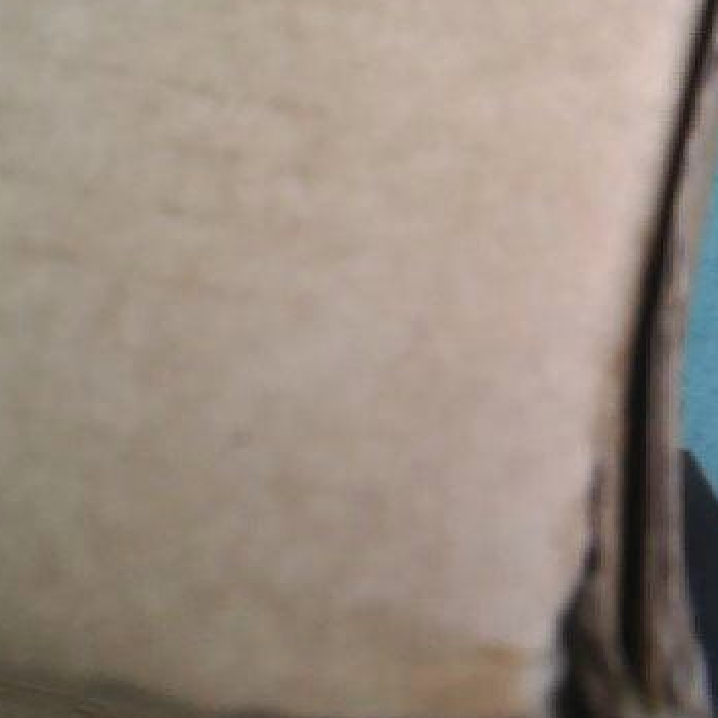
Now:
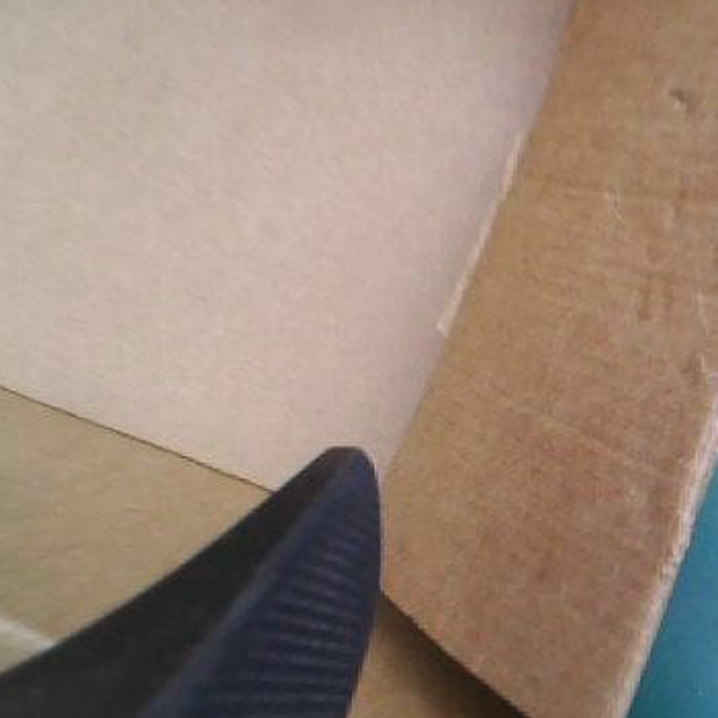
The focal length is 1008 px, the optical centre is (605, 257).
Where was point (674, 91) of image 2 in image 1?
moved
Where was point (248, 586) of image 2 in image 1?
on the gripper
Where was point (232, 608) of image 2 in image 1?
on the gripper
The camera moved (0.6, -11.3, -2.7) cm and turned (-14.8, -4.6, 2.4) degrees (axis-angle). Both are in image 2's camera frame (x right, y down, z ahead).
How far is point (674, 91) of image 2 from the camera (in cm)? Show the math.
In image 1: it moved, so can't triangulate
Depth ≈ 21.9 cm
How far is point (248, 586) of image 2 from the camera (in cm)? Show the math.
In image 1: it moves with the camera, so can't triangulate
Depth ≈ 8.7 cm
